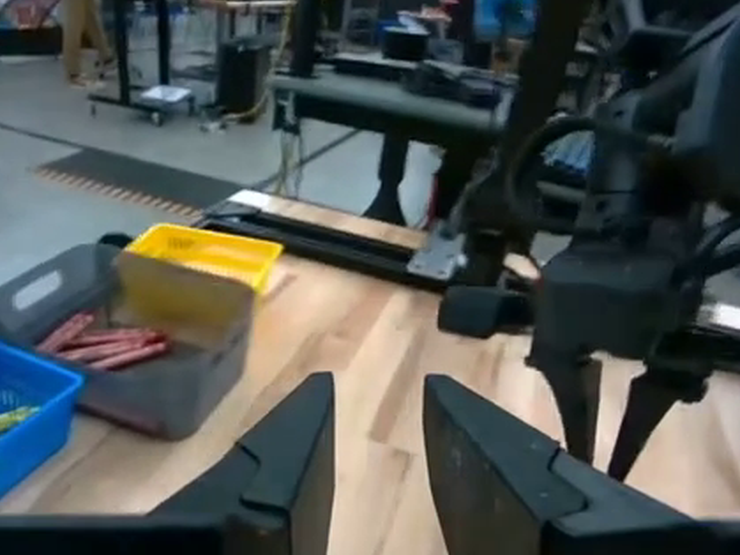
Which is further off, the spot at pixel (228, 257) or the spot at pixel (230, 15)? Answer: the spot at pixel (230, 15)
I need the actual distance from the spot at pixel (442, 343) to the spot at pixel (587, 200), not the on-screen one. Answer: 33.8 cm
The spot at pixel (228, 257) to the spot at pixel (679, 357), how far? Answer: 49.2 cm
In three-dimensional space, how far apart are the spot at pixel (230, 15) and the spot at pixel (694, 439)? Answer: 465.3 cm
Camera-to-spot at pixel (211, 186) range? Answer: 315.3 cm
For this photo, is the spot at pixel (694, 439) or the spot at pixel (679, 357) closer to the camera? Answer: the spot at pixel (679, 357)
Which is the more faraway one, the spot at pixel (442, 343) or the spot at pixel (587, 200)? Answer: the spot at pixel (442, 343)
